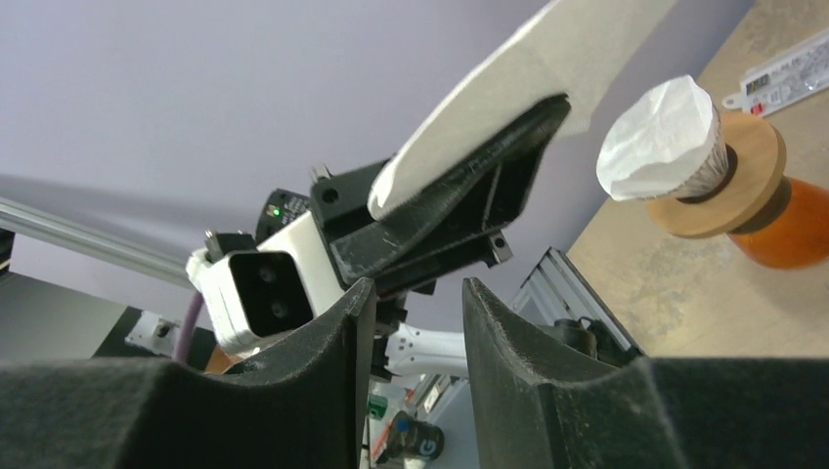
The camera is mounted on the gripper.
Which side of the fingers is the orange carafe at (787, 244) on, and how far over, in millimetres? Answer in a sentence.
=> The left-right offset of the orange carafe at (787, 244) with respect to the end effector is 344 mm right.
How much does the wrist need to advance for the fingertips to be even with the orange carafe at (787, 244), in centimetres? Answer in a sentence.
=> For the fingertips to be even with the orange carafe at (787, 244), the arm must advance 16.2 cm.
